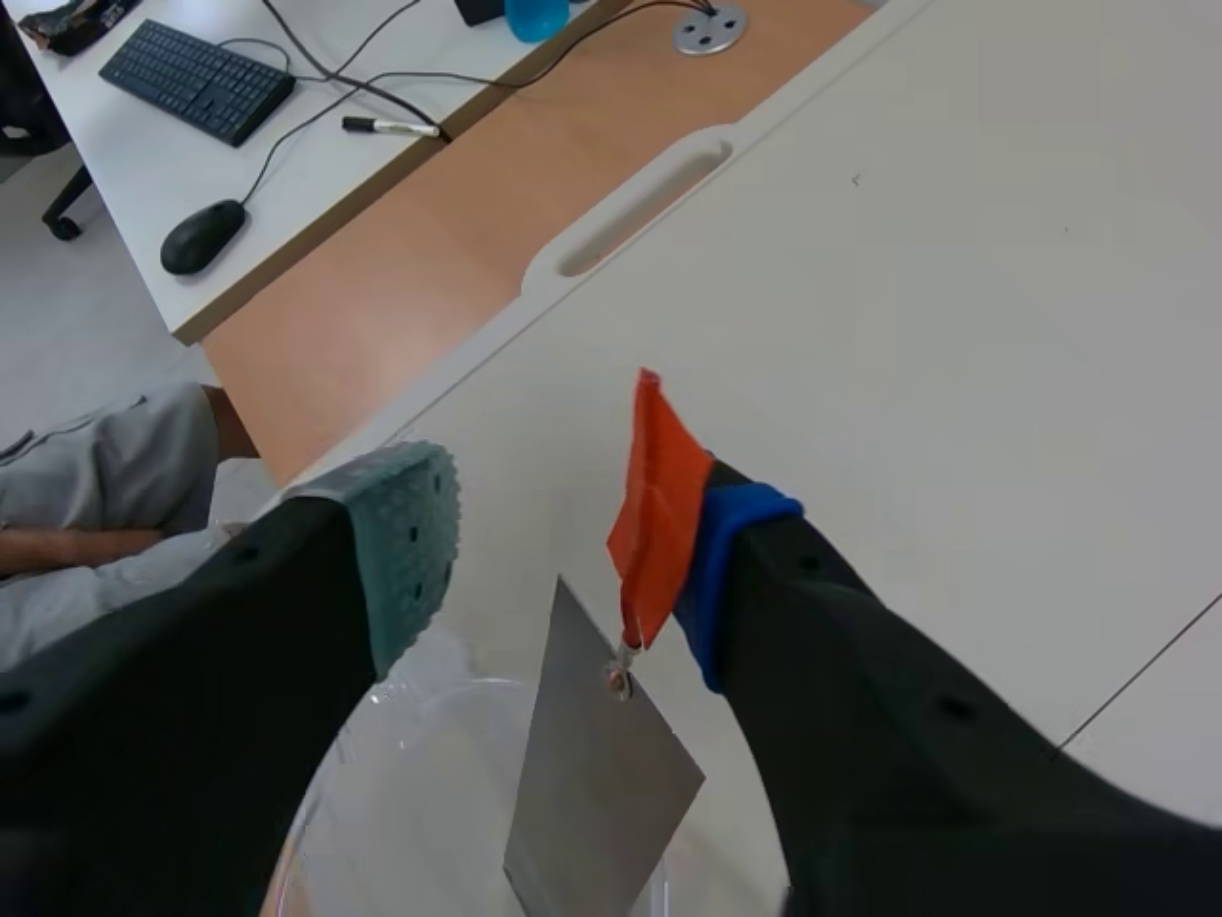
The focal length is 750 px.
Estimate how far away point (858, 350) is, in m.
0.29
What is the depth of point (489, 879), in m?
0.24
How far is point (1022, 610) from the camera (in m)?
0.23
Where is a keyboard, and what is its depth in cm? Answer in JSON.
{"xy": [197, 81], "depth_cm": 95.4}
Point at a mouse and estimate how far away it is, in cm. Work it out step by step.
Pixel: (197, 239)
Edges: (167, 270), (236, 201)
Span in the image = √((236 - 167)² + (270 - 201)²) = 98 px
Real span ≈ 10.4 cm
Distance from the camera = focal length · real span / span in the image = 750 · 10.4 / 98 = 79.6 cm
